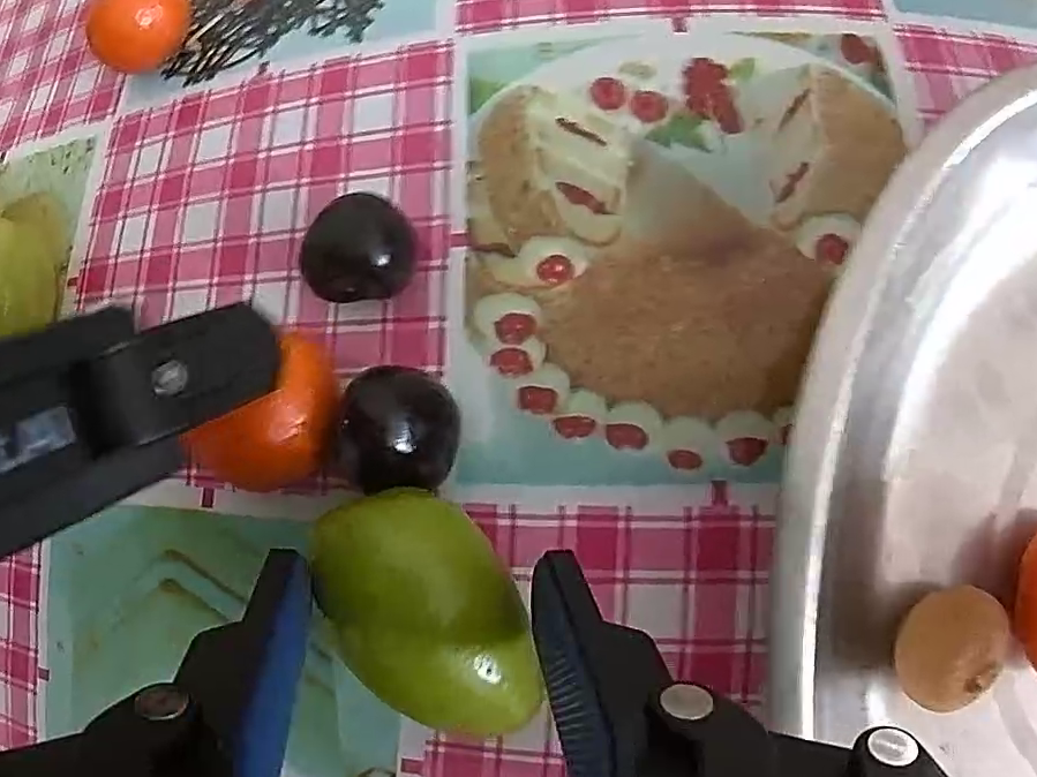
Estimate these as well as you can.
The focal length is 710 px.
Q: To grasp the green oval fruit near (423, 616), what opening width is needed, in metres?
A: 0.033 metres
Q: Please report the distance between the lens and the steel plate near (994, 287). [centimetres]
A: 12.0 centimetres
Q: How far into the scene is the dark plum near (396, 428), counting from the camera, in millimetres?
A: 140 millimetres
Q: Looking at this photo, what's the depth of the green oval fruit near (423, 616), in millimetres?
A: 114 millimetres
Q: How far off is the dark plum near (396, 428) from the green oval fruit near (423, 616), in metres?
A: 0.040 metres
